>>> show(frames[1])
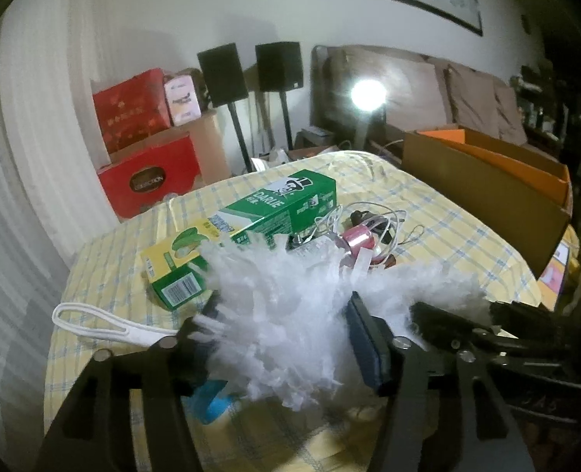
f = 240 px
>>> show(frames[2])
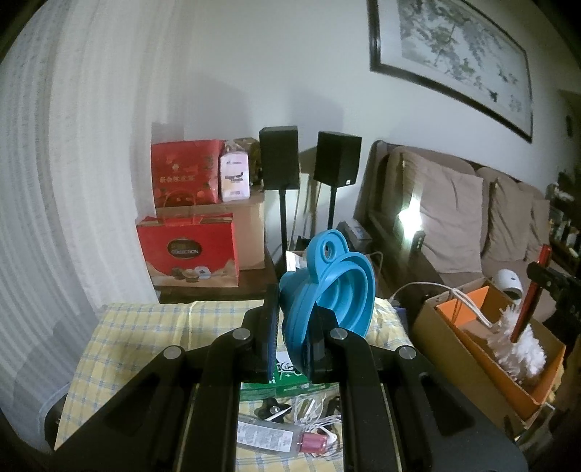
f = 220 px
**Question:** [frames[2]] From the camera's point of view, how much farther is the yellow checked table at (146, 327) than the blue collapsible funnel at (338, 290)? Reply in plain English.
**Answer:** About 0.213 metres.

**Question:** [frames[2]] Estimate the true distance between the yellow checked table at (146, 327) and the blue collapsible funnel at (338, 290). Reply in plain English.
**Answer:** ~0.393 metres

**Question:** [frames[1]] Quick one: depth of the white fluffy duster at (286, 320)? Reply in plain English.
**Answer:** About 0.100 metres from the camera.

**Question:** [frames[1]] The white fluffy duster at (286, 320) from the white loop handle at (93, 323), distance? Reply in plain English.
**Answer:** About 0.264 metres.

